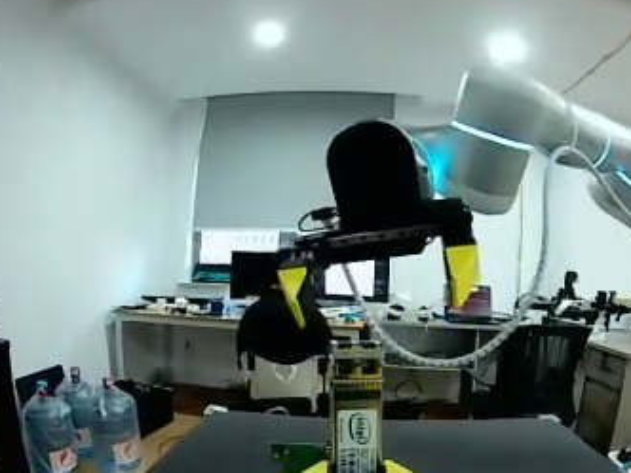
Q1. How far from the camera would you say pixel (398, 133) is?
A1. About 0.29 m.

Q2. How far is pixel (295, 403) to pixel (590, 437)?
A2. About 1.60 m.

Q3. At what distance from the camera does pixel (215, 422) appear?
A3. About 0.64 m.

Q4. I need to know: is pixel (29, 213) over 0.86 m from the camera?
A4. Yes.

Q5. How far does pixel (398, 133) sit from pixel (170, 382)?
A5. About 3.51 m.

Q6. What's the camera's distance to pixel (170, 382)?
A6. About 3.23 m.

